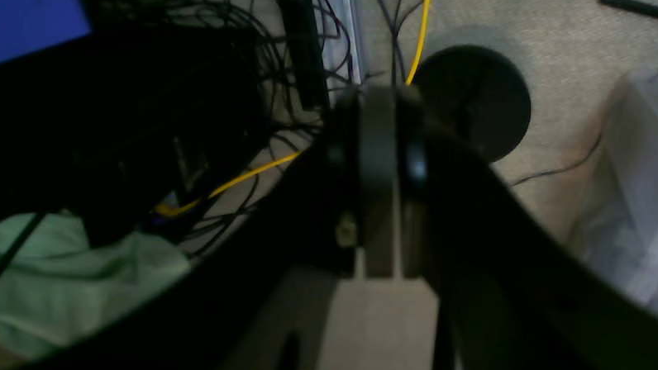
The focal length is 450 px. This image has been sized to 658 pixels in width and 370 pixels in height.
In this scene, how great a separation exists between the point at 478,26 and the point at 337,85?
238 mm

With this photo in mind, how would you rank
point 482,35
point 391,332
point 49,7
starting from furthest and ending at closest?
point 391,332 > point 482,35 > point 49,7

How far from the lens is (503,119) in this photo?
2.206 ft

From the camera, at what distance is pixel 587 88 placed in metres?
0.630

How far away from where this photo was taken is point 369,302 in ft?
3.400

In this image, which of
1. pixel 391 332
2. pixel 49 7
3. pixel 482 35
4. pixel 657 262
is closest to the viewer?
pixel 49 7

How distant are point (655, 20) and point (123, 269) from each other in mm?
737

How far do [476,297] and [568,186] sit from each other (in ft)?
2.499

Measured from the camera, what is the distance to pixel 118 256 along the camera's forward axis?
1.730ft

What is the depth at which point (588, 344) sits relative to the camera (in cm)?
5.0

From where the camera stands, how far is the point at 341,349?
1.158m

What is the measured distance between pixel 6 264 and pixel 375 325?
79.0 cm

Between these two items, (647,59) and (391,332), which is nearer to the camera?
(647,59)

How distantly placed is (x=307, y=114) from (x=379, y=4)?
0.766 ft

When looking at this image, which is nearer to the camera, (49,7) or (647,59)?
(49,7)

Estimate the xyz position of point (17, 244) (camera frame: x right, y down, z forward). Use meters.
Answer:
(-0.267, 0.049, 0.439)

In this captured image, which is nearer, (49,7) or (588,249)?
(49,7)

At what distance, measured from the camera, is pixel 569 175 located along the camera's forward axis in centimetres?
71.7

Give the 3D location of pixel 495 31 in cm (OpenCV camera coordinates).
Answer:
(24.6, -22.6, 62.6)

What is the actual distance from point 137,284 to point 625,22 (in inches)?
27.77

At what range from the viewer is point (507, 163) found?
0.740 m

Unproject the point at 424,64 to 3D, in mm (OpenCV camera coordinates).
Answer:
(148, -186, 671)

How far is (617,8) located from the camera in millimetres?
559
